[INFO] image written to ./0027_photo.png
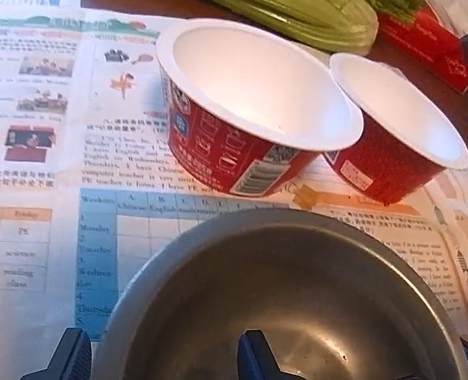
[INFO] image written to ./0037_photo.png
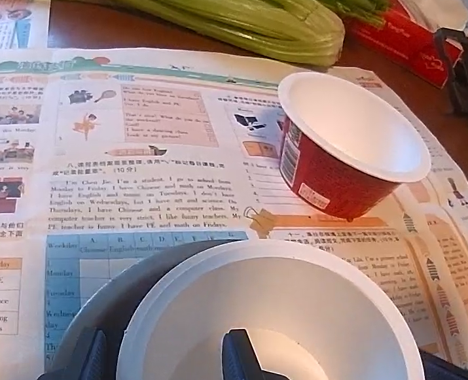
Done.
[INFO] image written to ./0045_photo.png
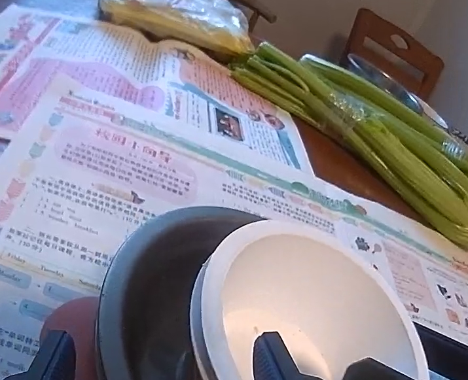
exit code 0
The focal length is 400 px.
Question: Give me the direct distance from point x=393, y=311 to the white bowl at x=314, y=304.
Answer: 38 millimeters

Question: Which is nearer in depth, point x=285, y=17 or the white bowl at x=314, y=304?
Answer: the white bowl at x=314, y=304

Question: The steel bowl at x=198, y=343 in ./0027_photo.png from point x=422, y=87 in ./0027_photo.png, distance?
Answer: 429 millimeters

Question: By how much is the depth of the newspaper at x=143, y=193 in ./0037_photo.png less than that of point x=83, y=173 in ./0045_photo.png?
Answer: 34 millimeters

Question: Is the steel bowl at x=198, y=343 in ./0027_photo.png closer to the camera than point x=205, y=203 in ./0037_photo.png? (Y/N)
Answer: Y

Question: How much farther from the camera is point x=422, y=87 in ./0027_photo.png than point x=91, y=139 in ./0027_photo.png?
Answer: 242 millimeters

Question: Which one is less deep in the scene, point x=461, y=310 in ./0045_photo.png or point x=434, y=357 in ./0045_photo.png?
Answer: point x=434, y=357 in ./0045_photo.png

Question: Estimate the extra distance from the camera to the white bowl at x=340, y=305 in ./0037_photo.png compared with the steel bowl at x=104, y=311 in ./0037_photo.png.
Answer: 22 millimeters

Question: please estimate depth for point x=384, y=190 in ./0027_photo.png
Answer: 238 millimeters

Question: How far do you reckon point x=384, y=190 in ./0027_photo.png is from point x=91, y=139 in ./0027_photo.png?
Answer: 171 millimeters

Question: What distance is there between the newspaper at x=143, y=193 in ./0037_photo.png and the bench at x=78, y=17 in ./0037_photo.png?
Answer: 248 millimeters

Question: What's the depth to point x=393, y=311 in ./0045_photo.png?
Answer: 170 millimeters

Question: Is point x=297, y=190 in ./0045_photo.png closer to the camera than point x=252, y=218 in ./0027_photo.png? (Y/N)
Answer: N

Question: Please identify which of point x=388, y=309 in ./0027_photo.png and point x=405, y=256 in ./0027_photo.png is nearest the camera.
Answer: point x=388, y=309 in ./0027_photo.png

